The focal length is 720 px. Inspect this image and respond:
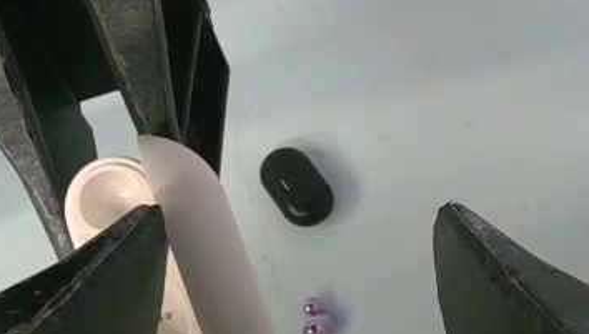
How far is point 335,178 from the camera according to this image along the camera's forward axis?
53.9 centimetres

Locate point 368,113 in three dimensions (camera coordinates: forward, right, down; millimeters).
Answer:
(562, 58, -42)

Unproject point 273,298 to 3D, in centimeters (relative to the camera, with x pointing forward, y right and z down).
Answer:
(50.5, -1.4, 9.1)

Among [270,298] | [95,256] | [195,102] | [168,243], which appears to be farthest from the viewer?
[270,298]

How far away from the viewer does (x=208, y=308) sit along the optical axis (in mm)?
163

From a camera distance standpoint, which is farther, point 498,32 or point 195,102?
point 498,32

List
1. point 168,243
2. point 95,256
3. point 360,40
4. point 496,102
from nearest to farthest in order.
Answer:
point 95,256 → point 168,243 → point 496,102 → point 360,40

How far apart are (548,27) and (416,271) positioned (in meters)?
0.23

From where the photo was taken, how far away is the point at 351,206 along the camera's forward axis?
52.6 cm

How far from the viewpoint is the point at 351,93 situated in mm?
573

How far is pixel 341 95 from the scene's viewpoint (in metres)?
0.57

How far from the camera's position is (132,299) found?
4.52 inches

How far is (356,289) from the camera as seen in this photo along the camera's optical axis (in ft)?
1.63

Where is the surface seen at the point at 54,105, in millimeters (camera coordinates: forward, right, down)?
(194, -65, -17)

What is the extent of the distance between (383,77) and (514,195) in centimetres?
14.2

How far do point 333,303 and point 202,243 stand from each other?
34.8cm

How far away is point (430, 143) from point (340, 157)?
0.225ft

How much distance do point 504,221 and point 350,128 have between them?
13.7cm

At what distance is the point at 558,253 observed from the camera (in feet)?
1.59

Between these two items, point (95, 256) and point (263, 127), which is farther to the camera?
point (263, 127)

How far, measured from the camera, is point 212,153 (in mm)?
207

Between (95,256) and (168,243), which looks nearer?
(95,256)

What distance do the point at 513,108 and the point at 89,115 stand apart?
34.7 cm
